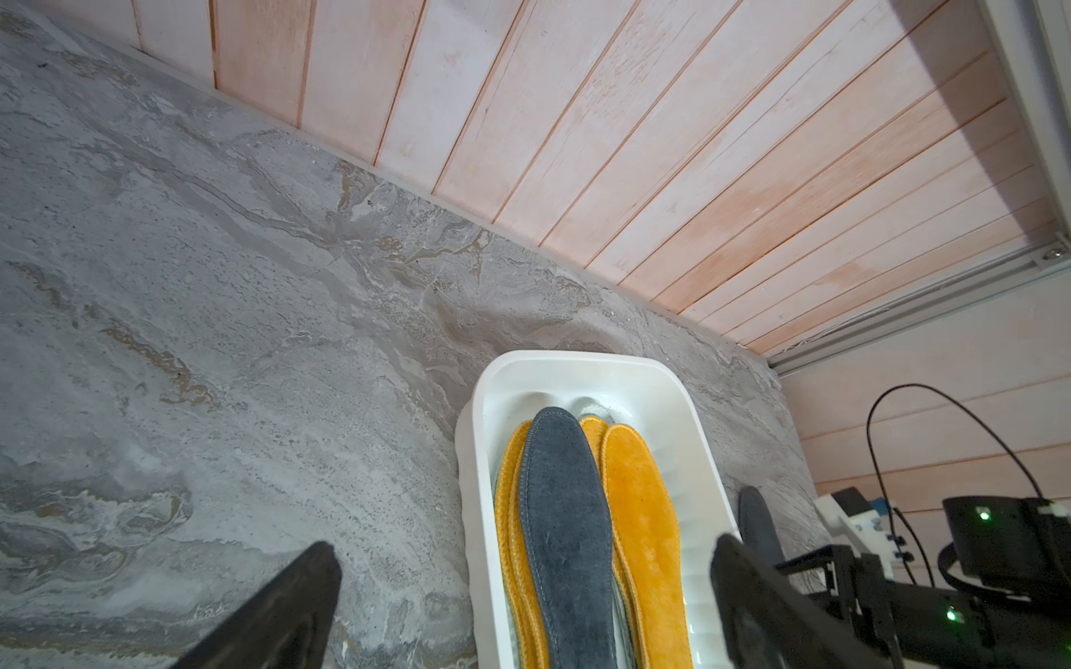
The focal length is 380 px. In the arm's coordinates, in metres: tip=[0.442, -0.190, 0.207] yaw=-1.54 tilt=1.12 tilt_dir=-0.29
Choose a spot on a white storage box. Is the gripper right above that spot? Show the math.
White storage box: at (530, 379)
Where the gripper would land: (360, 577)
Gap right in the image ≈ 0.098 m
Gap up in the image ≈ 0.135 m
Image right, in the arm's axes = (cos(yaw), sin(yaw)) = (cos(-1.54), sin(-1.54)) = (0.031, -1.000)
Image up, in the arm's axes = (-sin(yaw), cos(yaw)) = (1.000, 0.031)
Move = gap right * image right + gap up * image up = 0.098 * (0.031, -1.000) + 0.135 * (1.000, 0.031) = (0.138, -0.094) m
New position = tip + move = (0.442, -0.190) + (0.138, -0.094) = (0.580, -0.284) m
Distance to move = sqrt(0.138^2 + (-0.094)^2) = 0.167 m
Lined up (within 0.02 m)? 0.167 >= 0.02, so no
